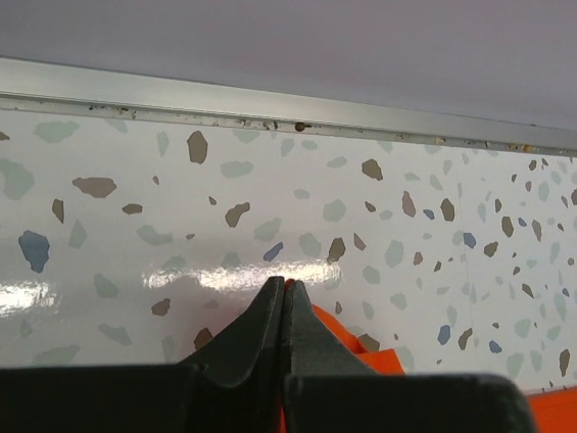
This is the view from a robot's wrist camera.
For this photo, is the surface at (329,118) or the surface at (14,11) closer to the camera?

The surface at (14,11)

Would you say the metal rail at pixel (281,108) or the surface at (96,35) is farther from the camera?

The metal rail at pixel (281,108)

I need to know which is nearer the camera, the surface at (220,30) or the surface at (480,58).

The surface at (220,30)

Judge whether the surface at (353,215) lies more than 22 cm away from the camera.

Yes

How far off is the surface at (352,349) from whoever took this picture?

26.7 cm

What's the spatial distance between the surface at (329,118) and the surface at (353,215)?

7.2 cm

